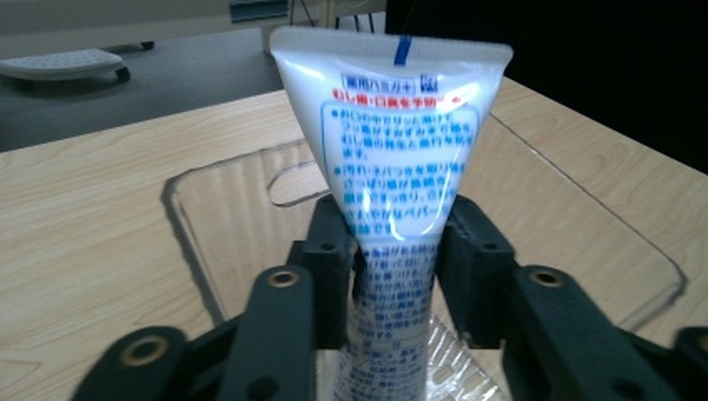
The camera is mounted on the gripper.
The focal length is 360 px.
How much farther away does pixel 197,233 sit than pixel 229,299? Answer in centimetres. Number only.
3.1
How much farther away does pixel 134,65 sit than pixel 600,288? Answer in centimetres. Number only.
142.0
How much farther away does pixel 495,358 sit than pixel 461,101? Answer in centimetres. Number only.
9.2
